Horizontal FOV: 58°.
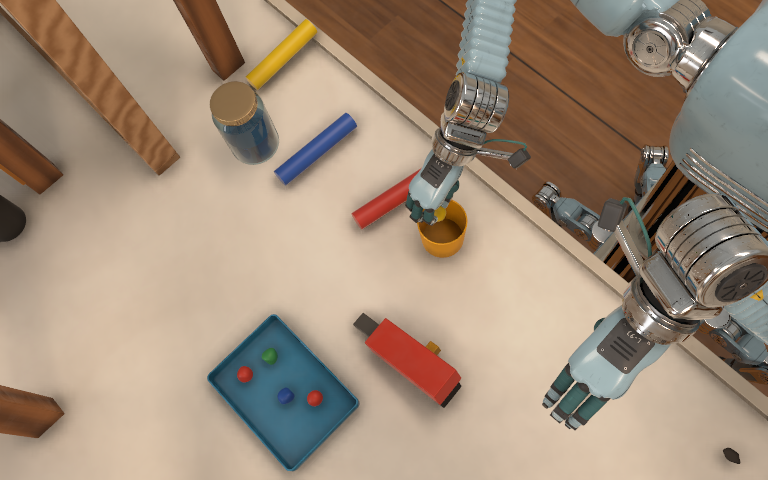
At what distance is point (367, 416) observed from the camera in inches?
45.83

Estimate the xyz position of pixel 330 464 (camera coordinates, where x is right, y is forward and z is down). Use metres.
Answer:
(-0.088, 1.143, 0.370)

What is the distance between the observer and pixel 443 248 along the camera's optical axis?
46.82 inches

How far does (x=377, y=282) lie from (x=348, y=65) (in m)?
0.455

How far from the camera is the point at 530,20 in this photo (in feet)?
7.647

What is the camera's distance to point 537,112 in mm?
2209

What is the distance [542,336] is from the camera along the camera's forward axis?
3.885 ft

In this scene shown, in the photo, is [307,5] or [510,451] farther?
[307,5]

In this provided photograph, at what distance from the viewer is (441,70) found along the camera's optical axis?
7.527 feet

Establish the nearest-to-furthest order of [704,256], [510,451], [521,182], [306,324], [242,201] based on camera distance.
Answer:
[704,256]
[510,451]
[306,324]
[242,201]
[521,182]

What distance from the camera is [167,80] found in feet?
4.707

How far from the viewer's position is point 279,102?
1392mm

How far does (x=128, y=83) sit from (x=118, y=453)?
741mm

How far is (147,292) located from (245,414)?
0.981 ft

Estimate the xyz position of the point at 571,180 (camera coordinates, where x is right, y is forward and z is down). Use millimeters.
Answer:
(573, 2118, -182)

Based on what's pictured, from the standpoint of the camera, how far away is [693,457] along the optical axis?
1.097 metres

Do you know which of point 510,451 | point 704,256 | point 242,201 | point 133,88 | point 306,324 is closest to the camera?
point 704,256

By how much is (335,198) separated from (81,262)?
0.495m

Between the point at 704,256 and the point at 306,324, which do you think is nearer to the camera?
the point at 704,256

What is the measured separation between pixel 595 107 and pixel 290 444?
5.024ft

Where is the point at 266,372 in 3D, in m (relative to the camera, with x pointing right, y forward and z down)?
(-0.204, 1.202, 0.230)

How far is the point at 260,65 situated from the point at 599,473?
0.970m

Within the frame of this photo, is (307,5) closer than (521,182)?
No
